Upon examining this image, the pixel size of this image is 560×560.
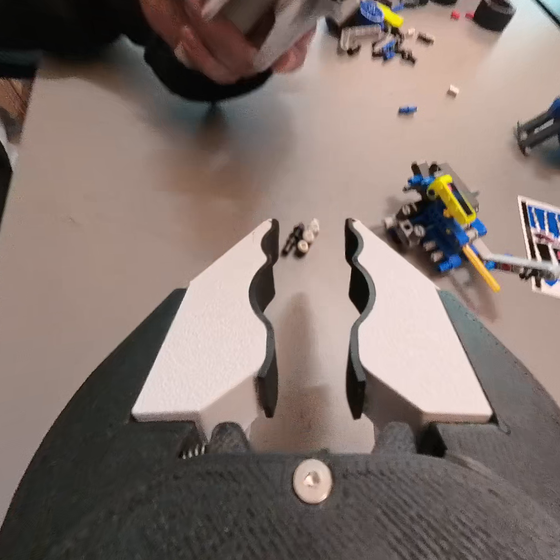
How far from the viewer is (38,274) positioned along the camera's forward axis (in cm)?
18.4

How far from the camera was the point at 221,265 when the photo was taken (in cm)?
10.5

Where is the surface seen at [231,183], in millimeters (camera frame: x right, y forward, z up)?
(-32, 221, 67)

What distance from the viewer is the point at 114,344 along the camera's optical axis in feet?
0.570

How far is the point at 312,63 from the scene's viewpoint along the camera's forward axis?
0.284 m

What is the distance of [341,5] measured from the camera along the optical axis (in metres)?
0.114

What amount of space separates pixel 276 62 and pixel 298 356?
6.39 inches

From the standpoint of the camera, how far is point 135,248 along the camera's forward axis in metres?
0.195

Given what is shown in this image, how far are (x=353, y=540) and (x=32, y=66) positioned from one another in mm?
408

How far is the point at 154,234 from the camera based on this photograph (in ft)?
0.655

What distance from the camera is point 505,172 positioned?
0.253 metres

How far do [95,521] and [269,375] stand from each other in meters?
0.036

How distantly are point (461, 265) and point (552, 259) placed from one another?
0.076m

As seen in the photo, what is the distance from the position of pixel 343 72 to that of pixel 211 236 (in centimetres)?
21.0

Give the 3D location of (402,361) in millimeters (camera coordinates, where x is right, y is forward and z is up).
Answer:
(27, 72, -18)

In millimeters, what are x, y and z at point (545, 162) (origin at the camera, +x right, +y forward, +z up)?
(238, 264, 106)

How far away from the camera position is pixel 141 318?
0.590 feet
